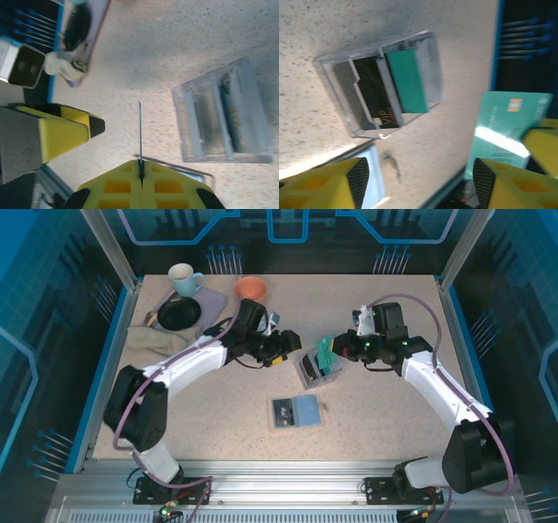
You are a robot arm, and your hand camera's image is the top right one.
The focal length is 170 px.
- Tool tip moves 7 centimeters along its heading. Still short of the box near (383, 87) afterwards? (Y/N)
- Y
- Should the TCP slide left or right to align with the box near (383, 87)? Tell me briefly.
- Hmm, left.
- How far in front of the end effector tip, along its axis, is the dark card near (372, 93)? Tell me briefly.
- Roughly 10.7 centimeters ahead of the tips.
- How far to the left or right of where the gripper is pointing is the dark card near (372, 93)? Tell me briefly.
- Probably 5.5 centimeters left.
